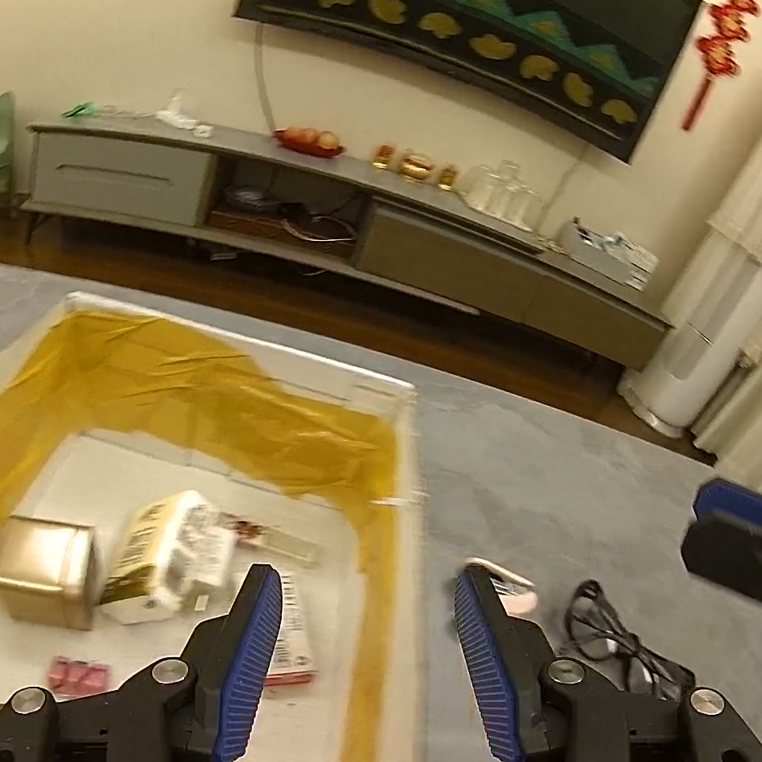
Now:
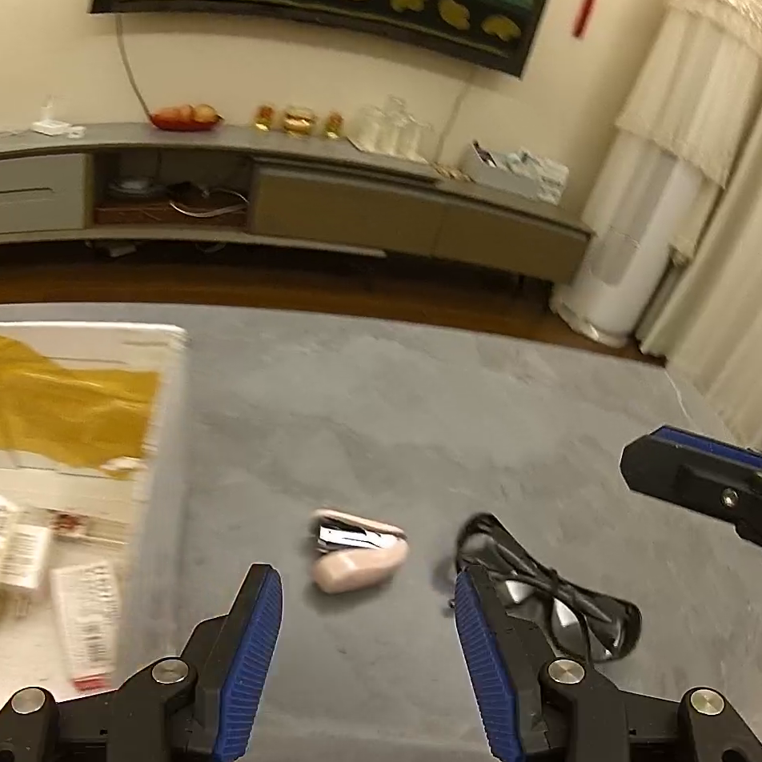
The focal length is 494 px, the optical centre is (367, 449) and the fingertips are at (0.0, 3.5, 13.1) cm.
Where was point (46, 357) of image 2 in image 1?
[270, 377]
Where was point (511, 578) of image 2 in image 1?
[607, 636]
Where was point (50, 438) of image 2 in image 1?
[236, 447]
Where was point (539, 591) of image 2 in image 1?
[623, 649]
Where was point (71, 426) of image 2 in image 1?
[266, 442]
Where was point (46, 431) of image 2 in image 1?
[234, 440]
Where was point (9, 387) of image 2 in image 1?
[214, 392]
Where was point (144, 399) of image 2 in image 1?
[354, 437]
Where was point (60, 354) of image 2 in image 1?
[285, 378]
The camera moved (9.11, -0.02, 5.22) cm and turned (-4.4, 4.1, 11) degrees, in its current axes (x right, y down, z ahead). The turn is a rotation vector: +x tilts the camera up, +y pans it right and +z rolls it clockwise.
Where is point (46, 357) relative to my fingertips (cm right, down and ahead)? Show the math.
Same point in image 1: (270, 377)
Lens distortion: too large to triangulate
Depth ≈ 22.9 cm
Right of the camera ≈ -17.9 cm
Down from the camera ≈ -5.1 cm
From the fingertips = (right, down, depth) − fingertips = (-17.9, -5.1, 22.9) − (0.0, 3.5, 13.1) = (-17.9, -8.6, 9.8) cm
Between the fingers? no
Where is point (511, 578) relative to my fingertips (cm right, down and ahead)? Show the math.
Same point in image 1: (607, 636)
Lens distortion: too large to triangulate
Depth ≈ 30.2 cm
Right of the camera ≈ 9.3 cm
Down from the camera ≈ 8.3 cm
From the fingertips = (right, down, depth) − fingertips = (9.3, 8.3, 30.2) − (0.0, 3.5, 13.1) = (9.3, 4.8, 17.1) cm
Between the fingers? no
